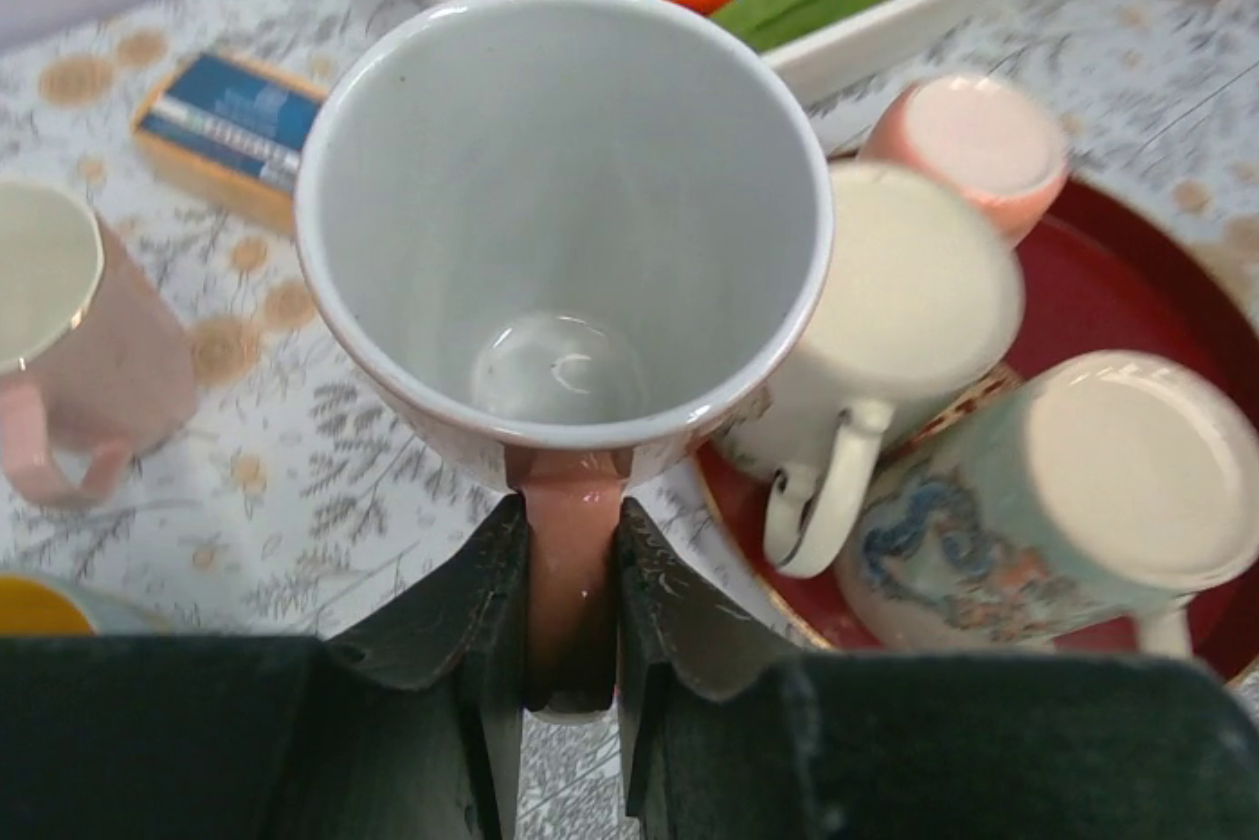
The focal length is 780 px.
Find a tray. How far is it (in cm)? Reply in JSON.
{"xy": [1121, 291], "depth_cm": 41.8}
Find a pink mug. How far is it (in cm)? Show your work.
Location: (962, 128)
Endpoints: (897, 99), (1059, 192)
Size in the image = sqrt((1059 - 897)^2 + (192 - 99)^2) = 187 px
True size ≈ 7.9 cm
Depth = focal length * true size / size in the image = 780 * 7.9 / 187 = 33.0 cm
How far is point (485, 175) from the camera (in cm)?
14.8
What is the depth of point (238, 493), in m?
0.351
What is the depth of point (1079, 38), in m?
0.496
